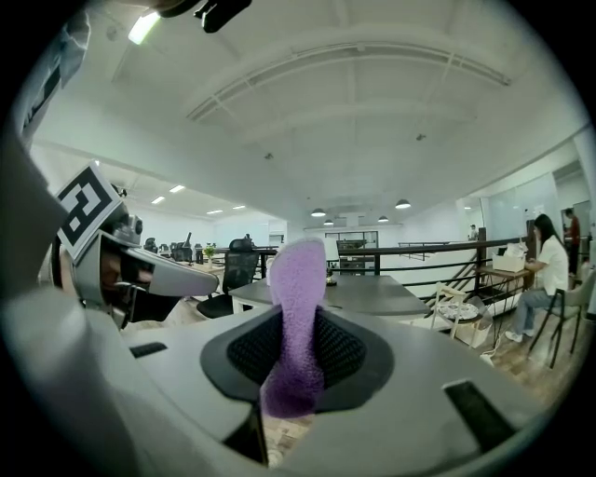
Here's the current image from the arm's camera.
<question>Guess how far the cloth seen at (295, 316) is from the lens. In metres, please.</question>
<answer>0.092 m.</answer>
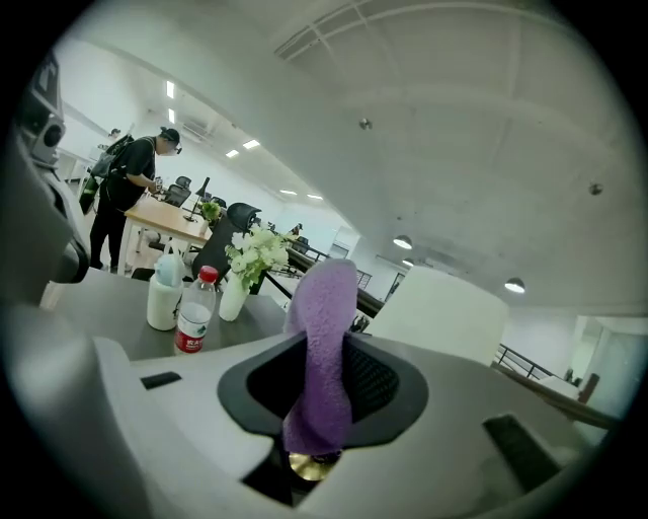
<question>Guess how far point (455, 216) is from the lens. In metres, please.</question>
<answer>3.049 m.</answer>
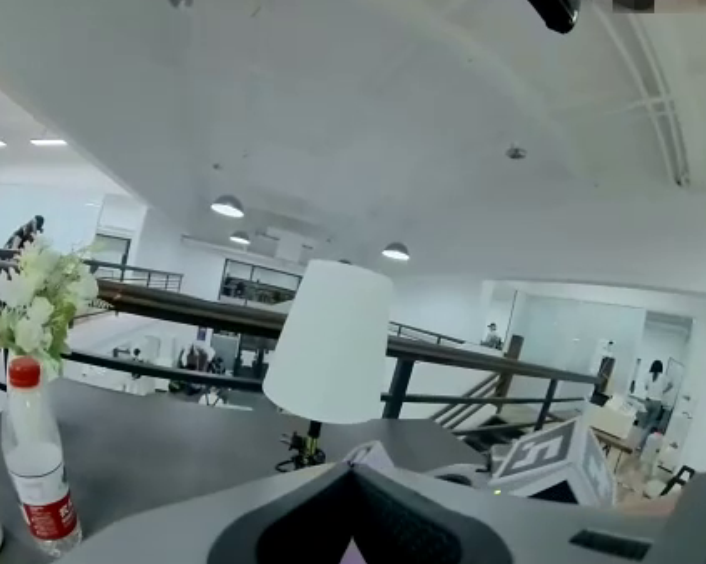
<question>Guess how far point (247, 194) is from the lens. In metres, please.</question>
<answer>5.011 m.</answer>
